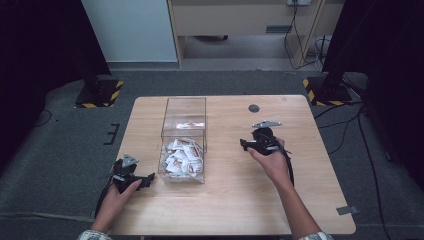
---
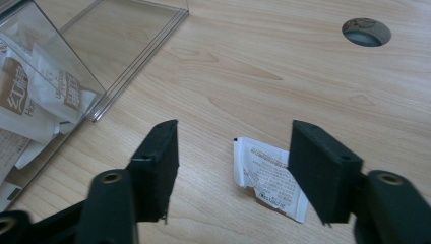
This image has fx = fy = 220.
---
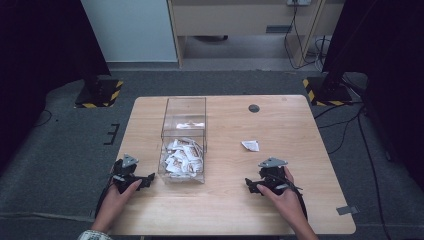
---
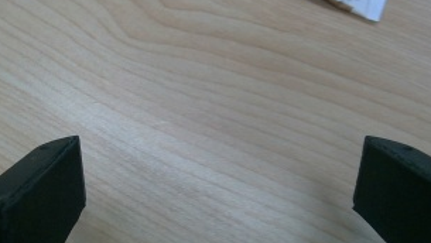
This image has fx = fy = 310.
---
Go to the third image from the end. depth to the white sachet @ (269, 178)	0.165 m.
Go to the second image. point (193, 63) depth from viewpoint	0.244 m.
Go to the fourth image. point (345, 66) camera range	0.139 m.
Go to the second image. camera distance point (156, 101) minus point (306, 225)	0.068 m.
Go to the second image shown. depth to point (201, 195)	0.170 m.
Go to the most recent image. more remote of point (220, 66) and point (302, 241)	Point (220, 66).
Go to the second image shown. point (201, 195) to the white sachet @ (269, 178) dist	0.054 m.
